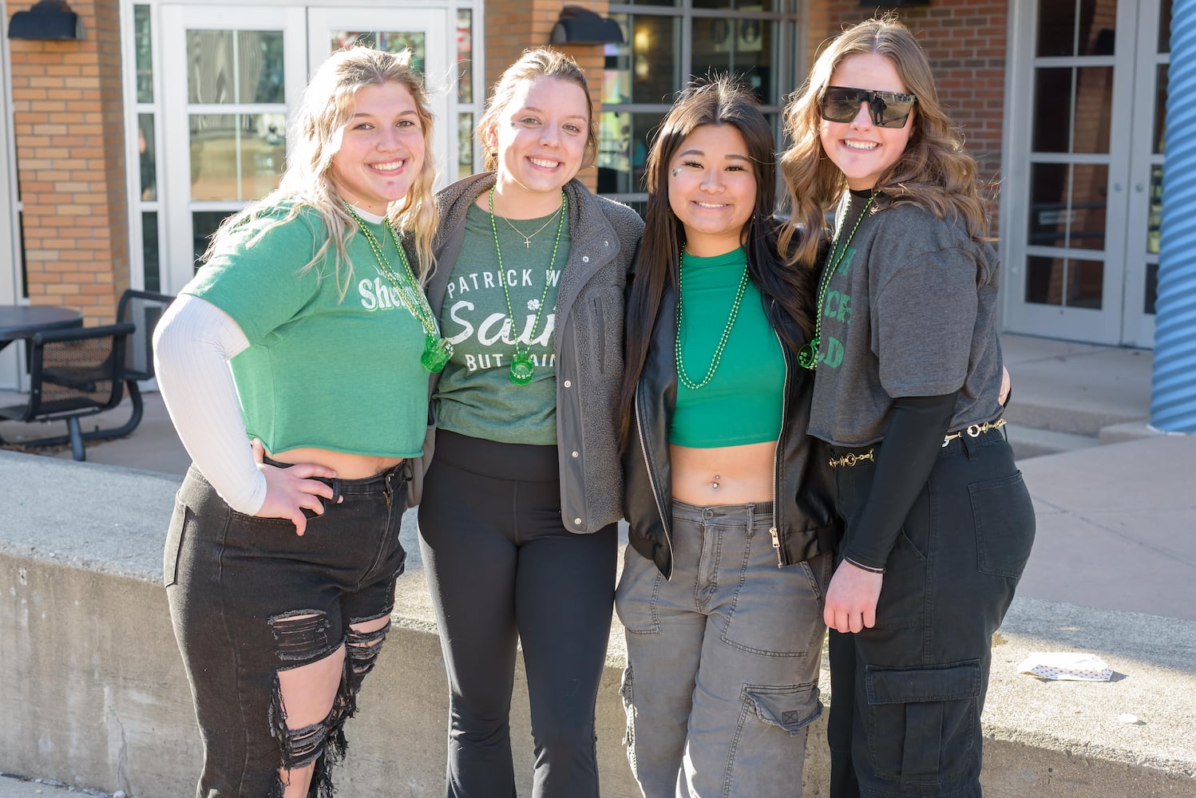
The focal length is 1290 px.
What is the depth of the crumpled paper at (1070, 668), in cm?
302.3
